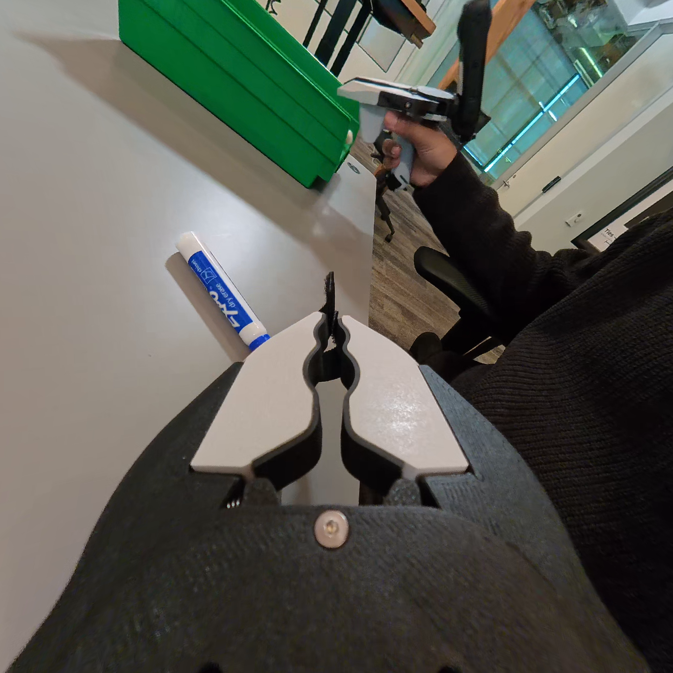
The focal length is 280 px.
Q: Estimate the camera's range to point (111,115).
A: 0.25 m
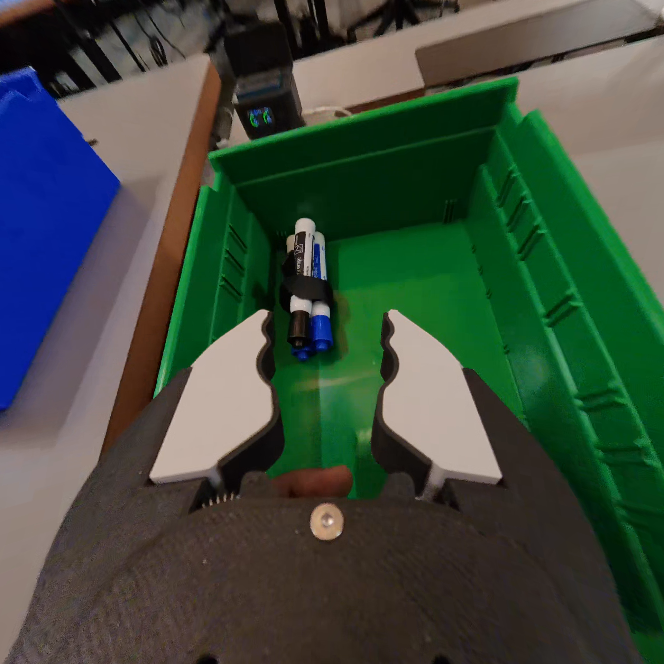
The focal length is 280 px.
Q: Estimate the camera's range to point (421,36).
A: 0.40 m
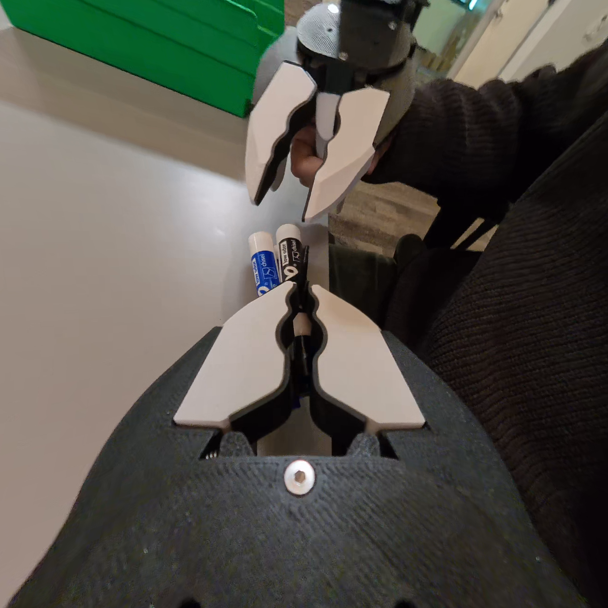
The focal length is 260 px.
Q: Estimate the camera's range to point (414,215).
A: 1.77 m
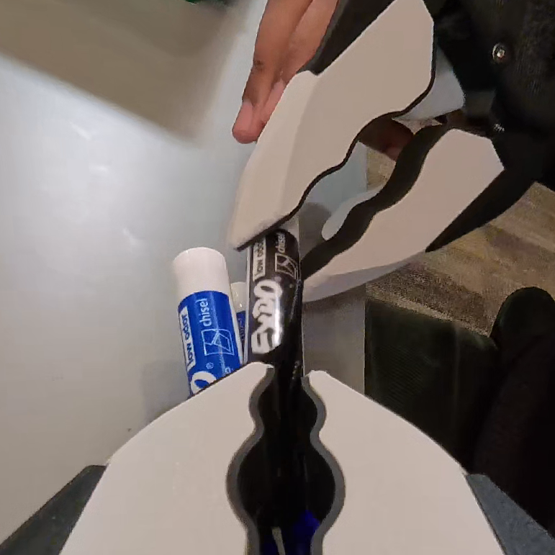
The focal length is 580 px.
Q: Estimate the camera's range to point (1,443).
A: 0.17 m
